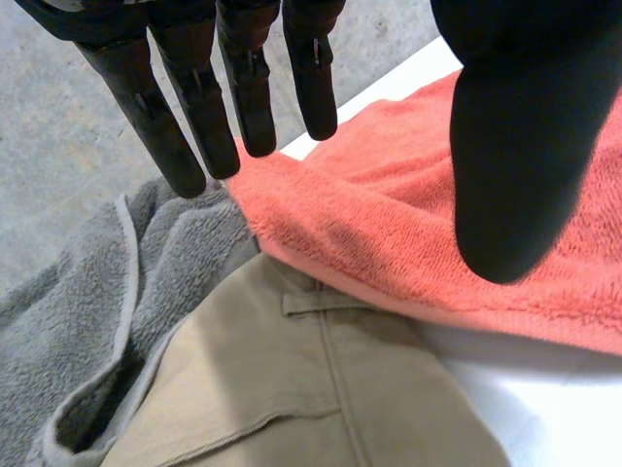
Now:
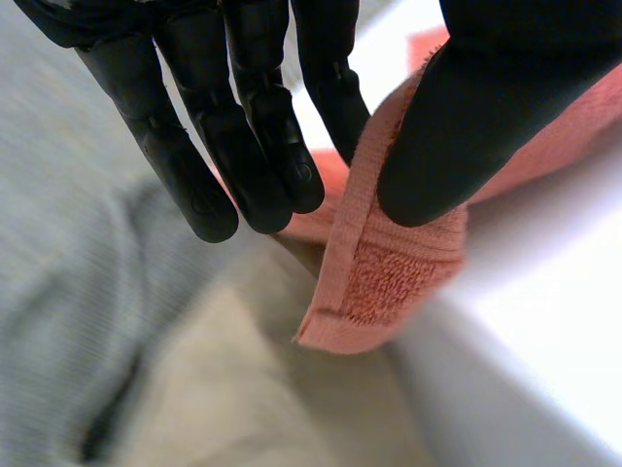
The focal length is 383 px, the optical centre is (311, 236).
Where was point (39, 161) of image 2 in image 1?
[43, 175]
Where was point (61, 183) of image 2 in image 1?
[62, 200]
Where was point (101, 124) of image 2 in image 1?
[111, 145]
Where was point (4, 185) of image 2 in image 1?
[3, 196]
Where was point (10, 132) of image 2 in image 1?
[19, 145]
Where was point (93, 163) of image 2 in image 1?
[97, 183]
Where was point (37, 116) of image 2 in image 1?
[49, 131]
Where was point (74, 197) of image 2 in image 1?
[72, 215]
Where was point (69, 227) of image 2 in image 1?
[62, 245]
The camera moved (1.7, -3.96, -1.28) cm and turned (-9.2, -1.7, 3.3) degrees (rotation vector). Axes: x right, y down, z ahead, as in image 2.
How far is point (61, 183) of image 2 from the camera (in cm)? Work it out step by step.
In image 1: (62, 200)
Lens distortion: small
With the camera's turn undone = (62, 200) rotated by (9.2, 1.7, -3.3) degrees = (68, 152)
Shift in y = 152 - 183 = -31 px
Pixels from centre = 152 - 236 = -84 px
Depth = (focal length × move down - pixels from centre × move ahead) / shift = (383 × (-3.96) - (-84) × (-1.28)) / (-31) = (-1516.68 - 107.52) / (-31) = -1624.2 / (-31) = 52.4 cm
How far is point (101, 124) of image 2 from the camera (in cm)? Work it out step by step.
In image 1: (111, 145)
Lens distortion: small
With the camera's turn undone = (111, 145) rotated by (9.2, 1.7, -3.3) degrees = (109, 91)
Shift in y = 91 - 124 = -33 px
Pixels from centre = 91 - 236 = -145 px
Depth = (focal length × move down - pixels from centre × move ahead) / shift = (383 × (-3.96) - (-145) × (-1.28)) / (-33) = (-1516.68 - 185.6) / (-33) = -1702.28 / (-33) = 51.6 cm
